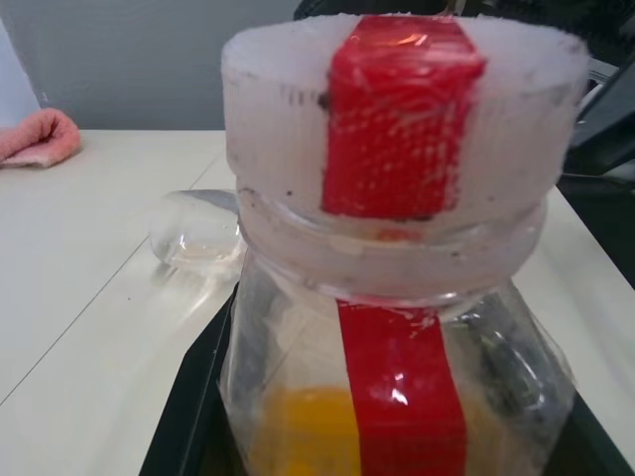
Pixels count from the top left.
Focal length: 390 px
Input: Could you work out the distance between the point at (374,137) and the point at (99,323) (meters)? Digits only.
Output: 0.255
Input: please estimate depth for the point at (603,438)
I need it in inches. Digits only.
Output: 2.5
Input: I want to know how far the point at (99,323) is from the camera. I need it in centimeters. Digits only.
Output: 27.5
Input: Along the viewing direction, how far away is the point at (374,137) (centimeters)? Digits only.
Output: 10.5
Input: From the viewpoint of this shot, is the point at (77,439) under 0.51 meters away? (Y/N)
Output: Y
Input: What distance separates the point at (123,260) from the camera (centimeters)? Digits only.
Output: 33.5
